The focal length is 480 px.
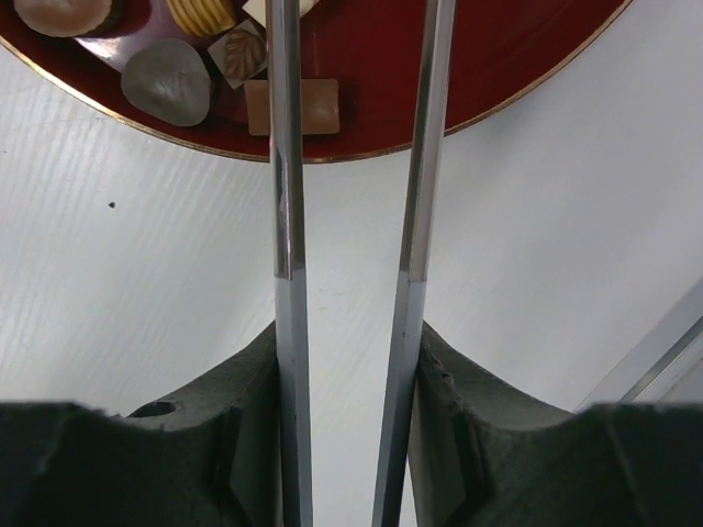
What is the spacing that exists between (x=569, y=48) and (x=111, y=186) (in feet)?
0.655

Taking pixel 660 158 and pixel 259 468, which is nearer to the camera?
pixel 259 468

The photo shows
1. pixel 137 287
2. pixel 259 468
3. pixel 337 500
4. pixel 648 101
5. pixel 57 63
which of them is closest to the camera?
pixel 259 468

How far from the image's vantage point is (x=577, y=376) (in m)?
0.268

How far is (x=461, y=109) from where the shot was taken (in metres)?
0.188

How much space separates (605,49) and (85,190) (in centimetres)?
23.7

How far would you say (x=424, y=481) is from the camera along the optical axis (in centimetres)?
9.5

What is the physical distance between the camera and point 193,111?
18.4cm

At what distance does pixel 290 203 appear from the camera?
0.092 m

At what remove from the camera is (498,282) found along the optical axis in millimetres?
242

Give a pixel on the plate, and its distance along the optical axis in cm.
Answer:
(494,44), 19.2 cm

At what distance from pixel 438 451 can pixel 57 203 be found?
215 millimetres

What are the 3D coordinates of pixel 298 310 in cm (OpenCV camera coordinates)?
(-1.1, 0.9, 9.5)

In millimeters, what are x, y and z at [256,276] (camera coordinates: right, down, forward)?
(-47, 6, 237)

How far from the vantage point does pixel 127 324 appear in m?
0.246

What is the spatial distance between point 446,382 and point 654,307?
0.217 metres

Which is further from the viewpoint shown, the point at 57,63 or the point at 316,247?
the point at 316,247

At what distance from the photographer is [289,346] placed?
0.321 feet
